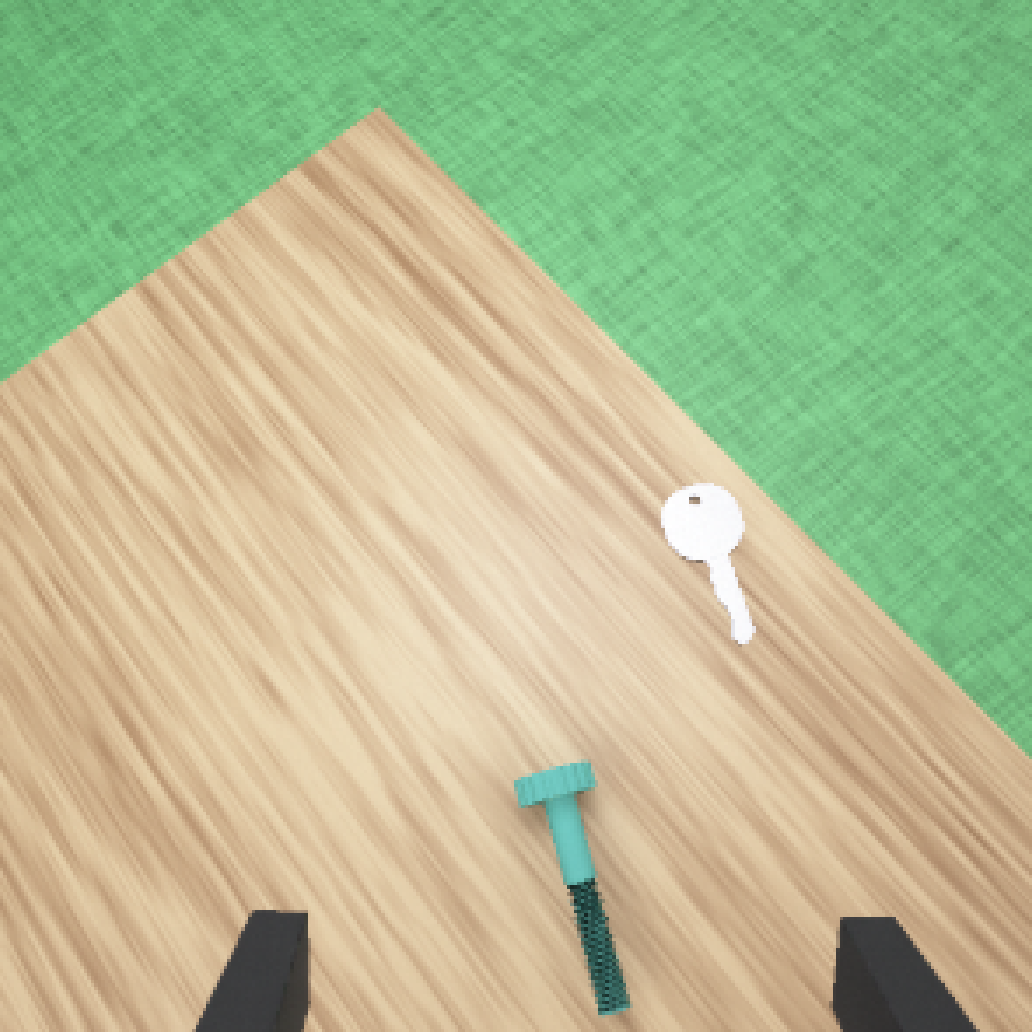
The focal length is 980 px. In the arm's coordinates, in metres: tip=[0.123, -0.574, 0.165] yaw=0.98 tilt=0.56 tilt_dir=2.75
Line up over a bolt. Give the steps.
Bolt: at (578, 872)
Spot straight below the gripper: (588, 901)
Gap right in the image ≈ -0.003 m
Gap up in the image ≈ 0.008 m
Image right, in the arm's axes = (cos(yaw), sin(yaw)) = (cos(0.98), sin(0.98)) = (0.557, 0.830)
Image up, in the arm's axes = (-sin(yaw), cos(yaw)) = (-0.830, 0.557)
Move = gap right · image right + gap up · image up = -0.003 · (0.557, 0.830) + 0.008 · (-0.830, 0.557) = (-0.008, 0.002) m
Goal = tip + move = (0.123, -0.574) + (-0.008, 0.002) = (0.115, -0.572) m
Length of the move = √((-0.008)² + 0.002²) = 0.008 m
Lined up before the move (within 0.02 m)? 0.008 < 0.02, so yes
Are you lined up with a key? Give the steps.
Key: at (711, 543)
Spot straight below the gripper: (588, 901)
Gap right in the image ≈ 0.042 m
Gap up in the image ≈ 0.108 m
Image right, in the arm's axes = (cos(yaw), sin(yaw)) = (cos(0.98), sin(0.98)) = (0.557, 0.830)
Image up, in the arm's axes = (-sin(yaw), cos(yaw)) = (-0.830, 0.557)
Move = gap right · image right + gap up · image up = 0.042 · (0.557, 0.830) + 0.108 · (-0.830, 0.557) = (-0.066, 0.095) m
Goal = tip + move = (0.123, -0.574) + (-0.066, 0.095) = (0.057, -0.479) m
Length of the move = √((-0.066)² + 0.095²) = 0.116 m
Lined up (within 0.02 m)? 0.116 ≥ 0.02, so no
